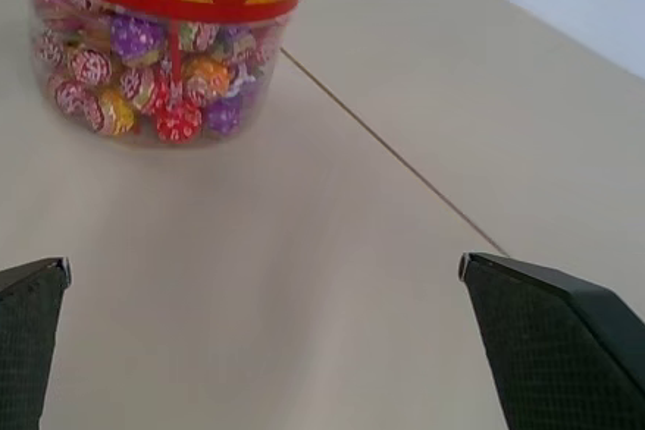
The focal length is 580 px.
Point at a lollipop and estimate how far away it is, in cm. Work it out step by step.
Location: (138, 40)
Opposite edges: (112, 37), (162, 48)
Size in the image = sqrt((162 - 112)^2 + (48 - 37)^2) = 51 px
Real size ≈ 2.2 cm
Distance = focal length * real size / size in the image = 580 * 2.2 / 51 = 25.0 cm
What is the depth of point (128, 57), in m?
0.252
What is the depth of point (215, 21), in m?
0.246
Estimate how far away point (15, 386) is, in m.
0.078
